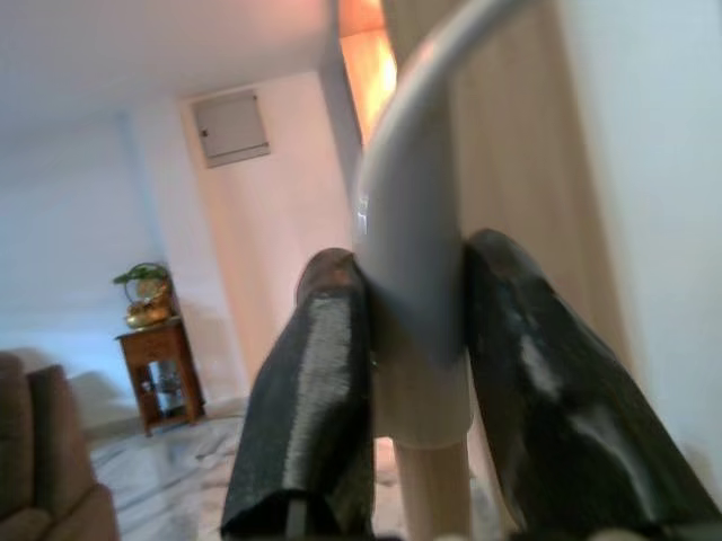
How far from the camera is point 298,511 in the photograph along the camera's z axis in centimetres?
7.9

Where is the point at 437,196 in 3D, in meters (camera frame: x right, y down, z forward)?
(0.013, -0.012, 0.079)

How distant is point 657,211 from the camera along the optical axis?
0.929 metres

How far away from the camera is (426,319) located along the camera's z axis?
0.084 meters

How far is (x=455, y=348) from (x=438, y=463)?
3.2cm

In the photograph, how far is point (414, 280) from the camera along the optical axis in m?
0.082

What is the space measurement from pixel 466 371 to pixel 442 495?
0.037 meters

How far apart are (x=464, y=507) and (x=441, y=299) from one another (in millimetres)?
65

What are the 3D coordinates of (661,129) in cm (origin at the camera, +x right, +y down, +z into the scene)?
(58.3, -26.4, 88.0)

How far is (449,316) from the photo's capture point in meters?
0.085

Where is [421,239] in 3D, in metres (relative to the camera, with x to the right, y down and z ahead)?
(0.011, -0.005, 0.080)

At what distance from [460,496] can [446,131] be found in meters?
0.088

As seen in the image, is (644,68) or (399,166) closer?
(399,166)

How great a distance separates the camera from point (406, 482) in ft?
0.375

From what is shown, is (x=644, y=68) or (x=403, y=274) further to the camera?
(x=644, y=68)

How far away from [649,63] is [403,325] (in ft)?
3.422

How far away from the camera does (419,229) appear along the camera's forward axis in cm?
8.0

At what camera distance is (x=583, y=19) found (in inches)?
39.73

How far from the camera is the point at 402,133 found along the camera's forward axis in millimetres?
72
